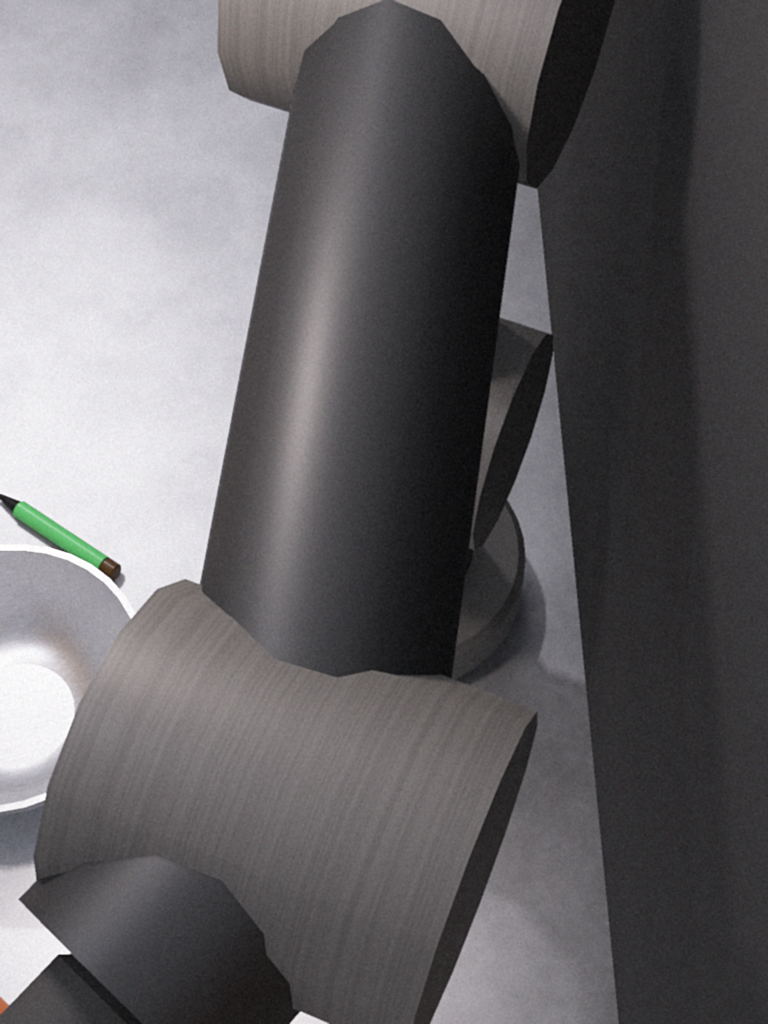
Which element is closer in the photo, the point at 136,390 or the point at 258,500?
the point at 258,500

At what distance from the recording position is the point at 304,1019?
2.540 ft

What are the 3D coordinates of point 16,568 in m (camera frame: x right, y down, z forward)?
(-0.188, 0.029, 0.850)

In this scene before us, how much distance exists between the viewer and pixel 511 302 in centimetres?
98.9

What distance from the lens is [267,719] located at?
436mm

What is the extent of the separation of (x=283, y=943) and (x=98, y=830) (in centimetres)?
5.7

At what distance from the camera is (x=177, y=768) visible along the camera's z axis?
43.1cm

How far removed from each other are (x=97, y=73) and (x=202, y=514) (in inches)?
13.65

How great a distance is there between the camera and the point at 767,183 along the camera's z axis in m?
0.456

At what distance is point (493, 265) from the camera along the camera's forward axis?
51.6 centimetres

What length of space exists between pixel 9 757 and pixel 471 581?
25.1 centimetres

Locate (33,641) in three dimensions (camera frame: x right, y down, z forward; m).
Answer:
(-0.183, 0.068, 0.866)

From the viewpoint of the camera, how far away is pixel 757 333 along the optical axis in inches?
18.58

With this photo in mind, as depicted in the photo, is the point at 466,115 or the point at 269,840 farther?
the point at 466,115

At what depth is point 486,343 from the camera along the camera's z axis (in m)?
0.511

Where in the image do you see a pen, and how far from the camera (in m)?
(62, 536), 0.895 m

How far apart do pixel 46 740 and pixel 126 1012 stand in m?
0.419

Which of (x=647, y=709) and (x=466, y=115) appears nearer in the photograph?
(x=466, y=115)
